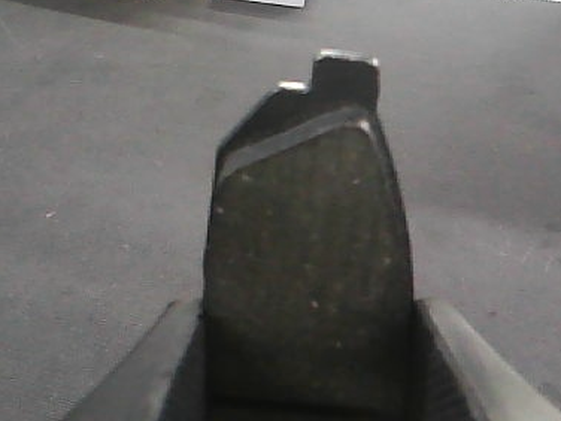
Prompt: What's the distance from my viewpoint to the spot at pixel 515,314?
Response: 54.9cm

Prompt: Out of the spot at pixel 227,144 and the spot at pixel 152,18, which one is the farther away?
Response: The spot at pixel 152,18

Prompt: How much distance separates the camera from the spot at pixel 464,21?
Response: 100.6cm

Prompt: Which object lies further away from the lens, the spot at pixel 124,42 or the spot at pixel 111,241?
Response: The spot at pixel 124,42

